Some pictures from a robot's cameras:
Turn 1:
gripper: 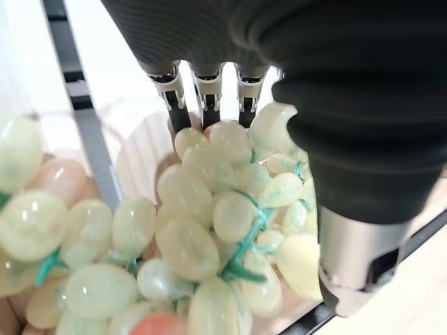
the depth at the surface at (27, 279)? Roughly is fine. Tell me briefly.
0.08 meters or so.

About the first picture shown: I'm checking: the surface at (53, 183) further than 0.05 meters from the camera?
Yep

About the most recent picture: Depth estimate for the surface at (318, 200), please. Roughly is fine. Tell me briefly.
Approximately 0.07 meters.

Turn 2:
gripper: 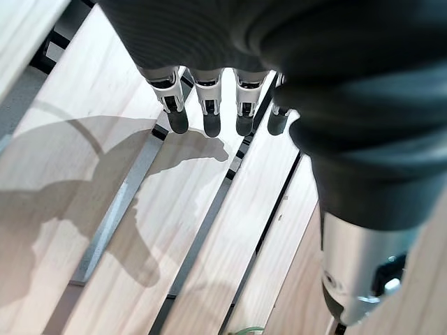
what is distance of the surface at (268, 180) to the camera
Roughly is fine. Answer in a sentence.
I'd estimate 0.20 meters.

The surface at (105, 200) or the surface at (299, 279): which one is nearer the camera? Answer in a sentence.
The nearer one is the surface at (105, 200).

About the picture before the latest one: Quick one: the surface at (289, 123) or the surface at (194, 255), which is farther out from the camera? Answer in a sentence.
I'd go with the surface at (194, 255).

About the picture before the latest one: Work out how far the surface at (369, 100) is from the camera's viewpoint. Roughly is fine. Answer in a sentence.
Its depth is about 0.04 meters.

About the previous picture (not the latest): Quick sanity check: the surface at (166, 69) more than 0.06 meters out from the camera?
Yep

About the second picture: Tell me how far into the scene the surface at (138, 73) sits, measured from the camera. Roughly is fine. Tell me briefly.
About 0.13 meters from the camera.

